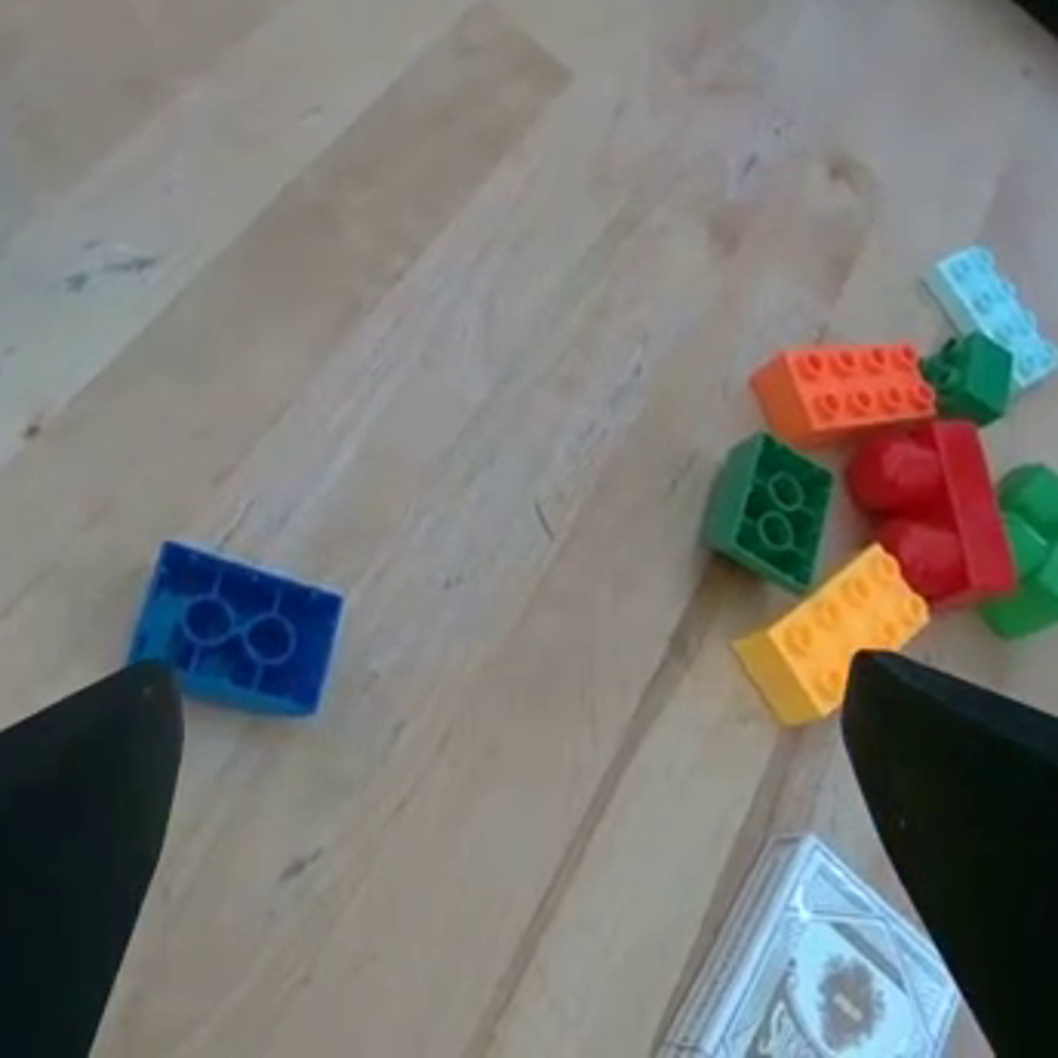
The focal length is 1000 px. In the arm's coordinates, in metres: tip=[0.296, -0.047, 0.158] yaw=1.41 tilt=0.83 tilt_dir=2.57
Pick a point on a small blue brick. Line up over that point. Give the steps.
Small blue brick: at (238, 625)
Spot straight below the gripper: (191, 823)
Offset right in the image ~ 0.004 m
Offset up in the image ~ 0.046 m
Image right, in the arm's axes = (cos(yaw), sin(yaw)) = (cos(1.41), sin(1.41)) = (0.160, 0.987)
Image up, in the arm's axes = (-sin(yaw), cos(yaw)) = (-0.987, 0.160)
Move = offset right * image right + offset up * image up = 0.004 * (0.160, 0.987) + 0.046 * (-0.987, 0.160) = (-0.045, 0.011) m
Target = tip + move = (0.296, -0.047) + (-0.045, 0.011) = (0.251, -0.036) m
Distance to move = sqrt((-0.045)**2 + 0.011**2) = 0.046 m
Lined up to begin with (within 0.02 m)? 0.046 >= 0.02, so no
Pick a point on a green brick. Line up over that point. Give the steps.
Green brick: at (770, 487)
Spot straight below the gripper: (191, 823)
Offset right in the image ~ 0.173 m
Offset up in the image ~ 0.109 m
Image right, in the arm's axes = (cos(yaw), sin(yaw)) = (cos(1.41), sin(1.41)) = (0.160, 0.987)
Image up, in the arm's axes = (-sin(yaw), cos(yaw)) = (-0.987, 0.160)
Move = offset right * image right + offset up * image up = 0.173 * (0.160, 0.987) + 0.109 * (-0.987, 0.160) = (-0.080, 0.188) m
Target = tip + move = (0.296, -0.047) + (-0.080, 0.188) = (0.216, 0.141) m
Distance to move = sqrt((-0.080)**2 + 0.188**2) = 0.204 m
Lined up to begin with (within 0.02 m)? 0.204 >= 0.02, so no
